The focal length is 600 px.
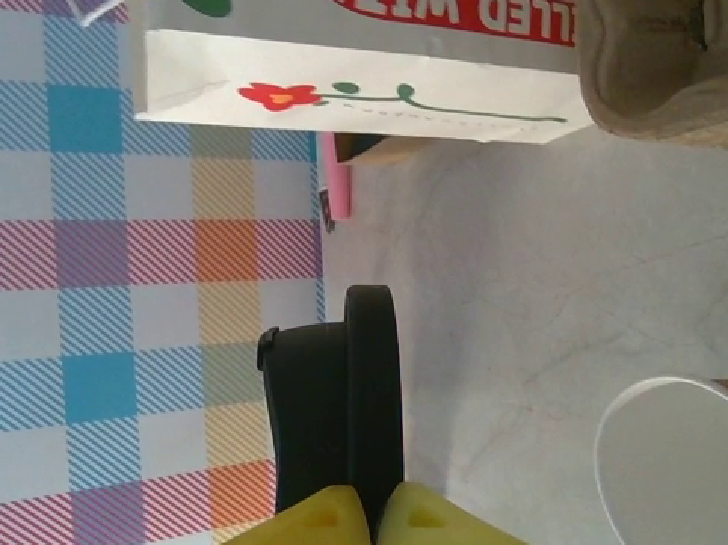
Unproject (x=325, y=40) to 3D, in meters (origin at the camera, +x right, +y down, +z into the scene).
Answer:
(-0.015, -0.091, 0.237)

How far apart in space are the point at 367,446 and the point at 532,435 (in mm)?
370

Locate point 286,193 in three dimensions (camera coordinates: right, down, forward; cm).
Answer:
(-11.5, -11.6, 88.6)

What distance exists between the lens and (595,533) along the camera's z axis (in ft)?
1.249

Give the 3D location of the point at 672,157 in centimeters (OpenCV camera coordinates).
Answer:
(16.8, -6.3, 32.5)

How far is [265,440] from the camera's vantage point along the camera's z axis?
0.855 meters

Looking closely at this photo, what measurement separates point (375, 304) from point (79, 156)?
768mm

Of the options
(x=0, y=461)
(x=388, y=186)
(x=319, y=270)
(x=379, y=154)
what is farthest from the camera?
(x=319, y=270)

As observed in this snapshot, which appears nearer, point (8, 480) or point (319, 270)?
point (8, 480)

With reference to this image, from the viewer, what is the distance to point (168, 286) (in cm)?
80.8

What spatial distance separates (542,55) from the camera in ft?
0.908

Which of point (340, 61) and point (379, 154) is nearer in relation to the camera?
point (340, 61)

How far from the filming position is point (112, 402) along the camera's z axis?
770 millimetres

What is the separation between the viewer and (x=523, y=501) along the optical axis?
0.447m

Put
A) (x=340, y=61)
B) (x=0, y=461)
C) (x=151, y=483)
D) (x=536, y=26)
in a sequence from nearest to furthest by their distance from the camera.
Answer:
(x=340, y=61) → (x=536, y=26) → (x=0, y=461) → (x=151, y=483)

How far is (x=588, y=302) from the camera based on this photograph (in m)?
0.384

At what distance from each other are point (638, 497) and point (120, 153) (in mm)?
742

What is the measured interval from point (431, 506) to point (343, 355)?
1.58 inches

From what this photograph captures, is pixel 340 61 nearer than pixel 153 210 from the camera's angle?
Yes

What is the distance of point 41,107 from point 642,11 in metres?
0.732

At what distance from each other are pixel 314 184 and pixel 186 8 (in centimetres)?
69.1

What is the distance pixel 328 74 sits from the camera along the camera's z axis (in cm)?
26.7

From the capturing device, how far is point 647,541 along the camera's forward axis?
0.244m
